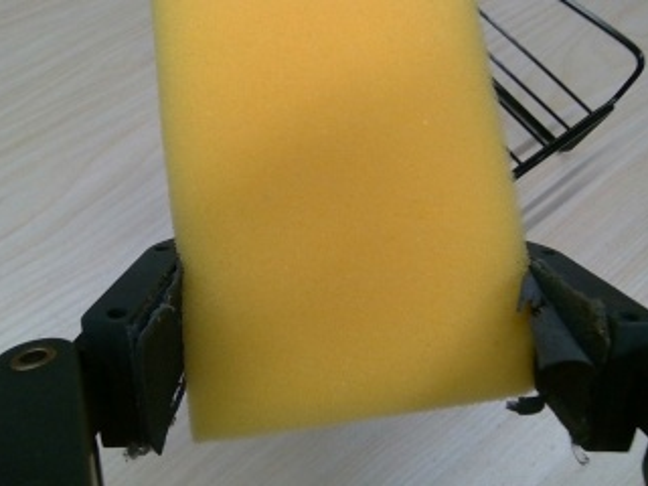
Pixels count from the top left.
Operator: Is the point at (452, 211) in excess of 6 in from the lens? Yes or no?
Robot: no
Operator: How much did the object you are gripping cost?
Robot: I can't tell its price from the photo.
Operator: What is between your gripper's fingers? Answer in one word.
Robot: Sponge
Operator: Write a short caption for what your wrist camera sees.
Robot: Gripper holding a yellow sponge
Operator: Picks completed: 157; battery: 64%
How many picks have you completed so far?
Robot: 157 picks
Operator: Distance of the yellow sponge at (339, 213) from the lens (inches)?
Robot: 3.4 in
